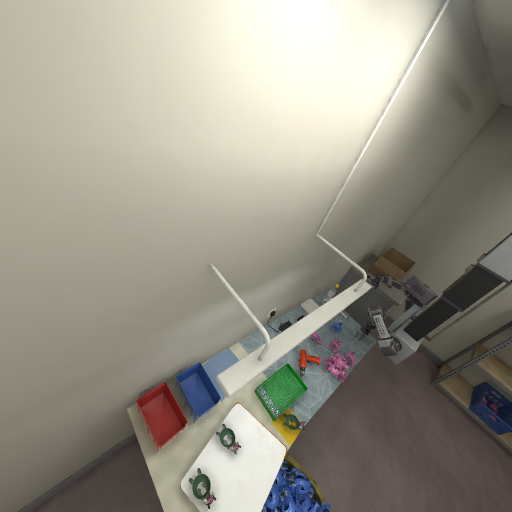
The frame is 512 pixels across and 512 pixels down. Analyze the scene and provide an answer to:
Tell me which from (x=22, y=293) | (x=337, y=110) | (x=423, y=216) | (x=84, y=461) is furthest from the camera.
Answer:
(x=423, y=216)

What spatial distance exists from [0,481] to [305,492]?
1369mm

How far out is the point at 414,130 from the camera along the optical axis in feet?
4.165

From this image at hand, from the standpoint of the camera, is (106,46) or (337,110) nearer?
(106,46)

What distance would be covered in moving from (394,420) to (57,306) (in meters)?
2.931

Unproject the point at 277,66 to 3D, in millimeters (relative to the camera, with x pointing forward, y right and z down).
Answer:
(541, 50, -445)

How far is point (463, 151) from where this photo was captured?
2.367 meters

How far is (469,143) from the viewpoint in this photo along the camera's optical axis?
2322mm

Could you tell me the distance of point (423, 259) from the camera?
2845 millimetres

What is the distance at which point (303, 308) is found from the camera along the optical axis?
2092mm

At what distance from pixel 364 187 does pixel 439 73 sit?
0.557 metres

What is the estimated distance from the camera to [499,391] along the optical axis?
2600 mm

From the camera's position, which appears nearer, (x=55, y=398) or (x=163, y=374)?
(x=55, y=398)

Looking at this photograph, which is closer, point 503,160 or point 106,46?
point 106,46

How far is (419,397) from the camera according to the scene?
2.554 m

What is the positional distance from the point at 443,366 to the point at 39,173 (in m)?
3.977

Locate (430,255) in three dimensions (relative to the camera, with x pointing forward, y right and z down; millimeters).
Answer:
(2782, 2108, -6)

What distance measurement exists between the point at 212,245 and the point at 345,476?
87.12 inches

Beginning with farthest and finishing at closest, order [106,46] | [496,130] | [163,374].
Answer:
[496,130] > [163,374] > [106,46]

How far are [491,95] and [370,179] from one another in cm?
143.9

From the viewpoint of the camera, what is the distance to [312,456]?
185.1 cm

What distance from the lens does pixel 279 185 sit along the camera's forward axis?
2.732 ft

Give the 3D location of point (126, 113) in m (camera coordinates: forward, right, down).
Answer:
(0.418, -0.235, -0.259)
